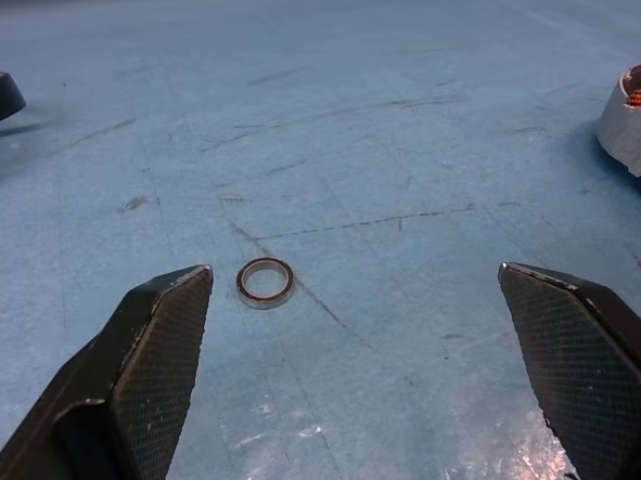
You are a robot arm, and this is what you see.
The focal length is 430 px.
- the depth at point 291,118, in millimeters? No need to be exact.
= 234
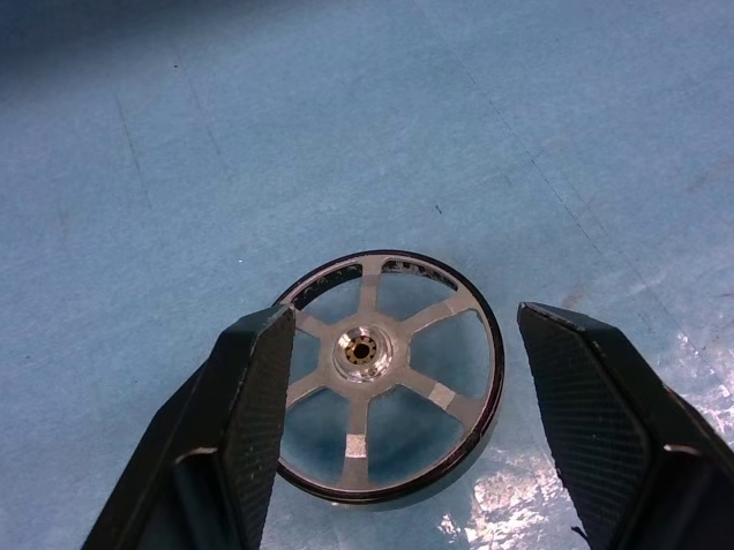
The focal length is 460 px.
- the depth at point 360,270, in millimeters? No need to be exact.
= 165
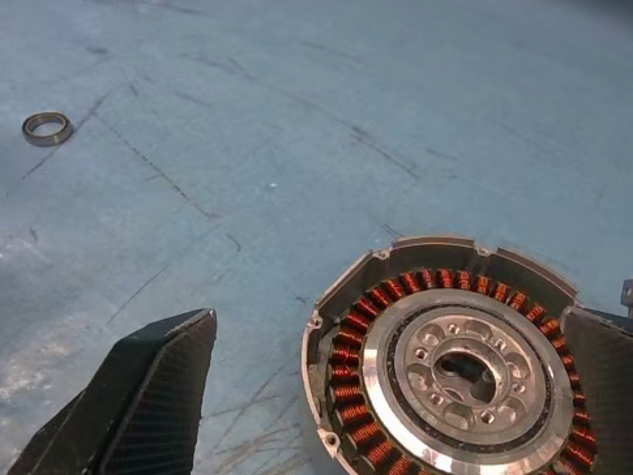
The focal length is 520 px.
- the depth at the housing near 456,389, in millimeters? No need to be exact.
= 153
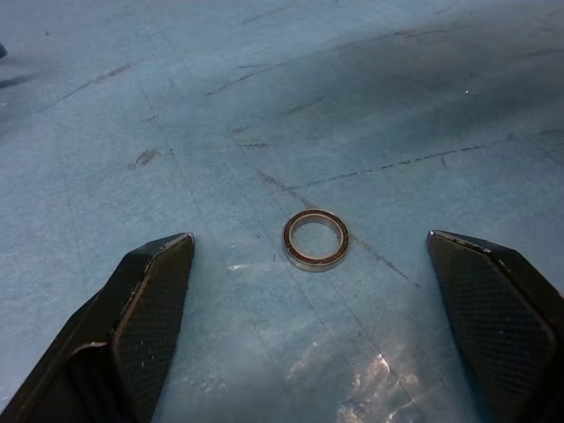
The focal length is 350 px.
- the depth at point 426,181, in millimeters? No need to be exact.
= 123
